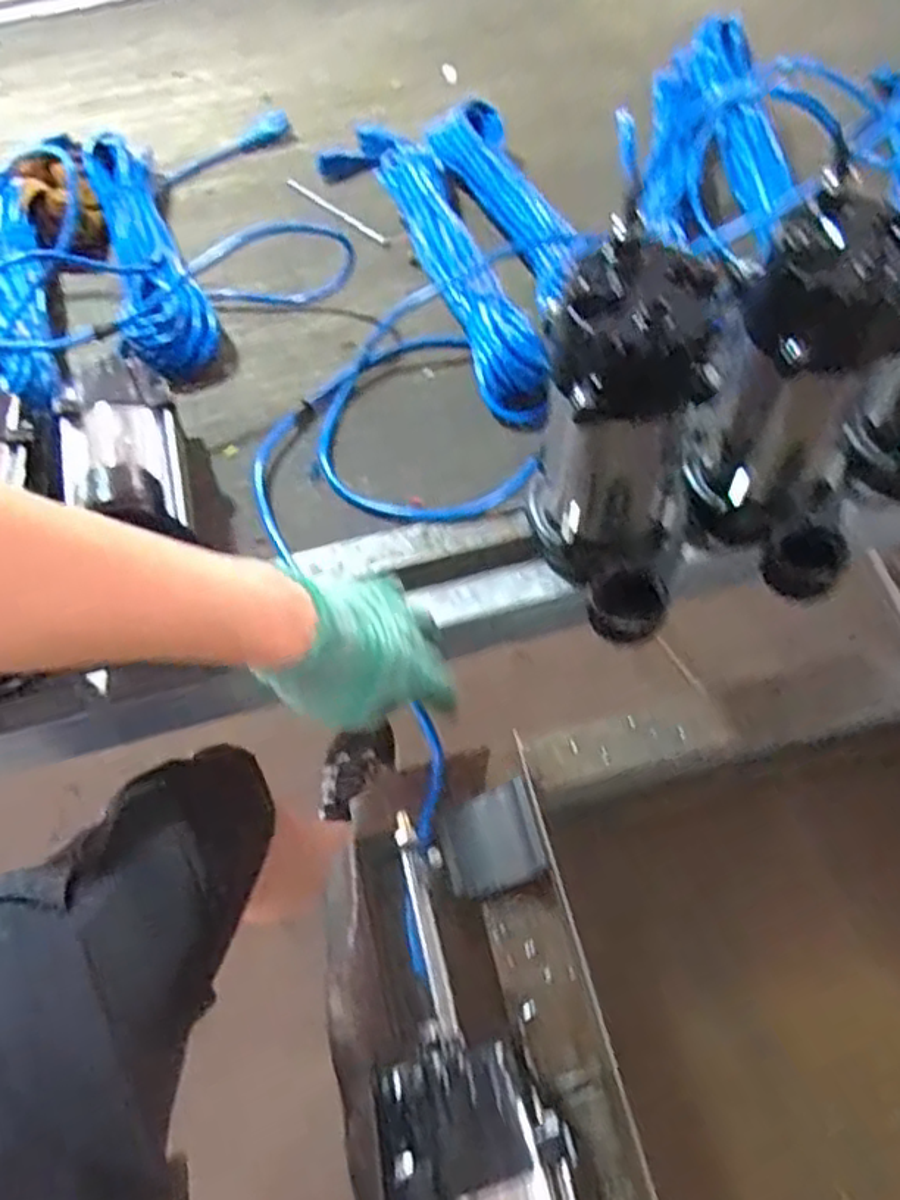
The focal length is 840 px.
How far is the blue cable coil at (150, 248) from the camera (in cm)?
84.9
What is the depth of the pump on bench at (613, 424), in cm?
55.1
